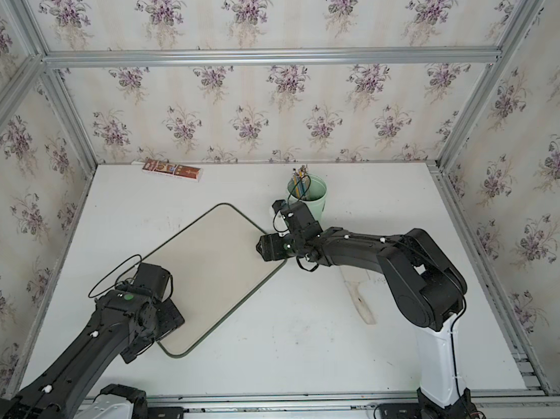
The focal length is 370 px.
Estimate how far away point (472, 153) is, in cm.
114.6
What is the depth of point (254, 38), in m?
0.965
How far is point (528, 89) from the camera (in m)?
0.919
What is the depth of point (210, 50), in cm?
98.6
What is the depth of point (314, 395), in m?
0.808
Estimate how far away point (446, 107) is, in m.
1.122
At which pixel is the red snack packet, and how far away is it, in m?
(151, 166), 1.205 m
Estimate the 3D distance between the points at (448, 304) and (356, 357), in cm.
36.0
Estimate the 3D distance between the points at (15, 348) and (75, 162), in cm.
56.3
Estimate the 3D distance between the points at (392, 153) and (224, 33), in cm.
67.8
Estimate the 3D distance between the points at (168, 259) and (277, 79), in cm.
59.7
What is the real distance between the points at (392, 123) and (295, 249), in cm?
59.0
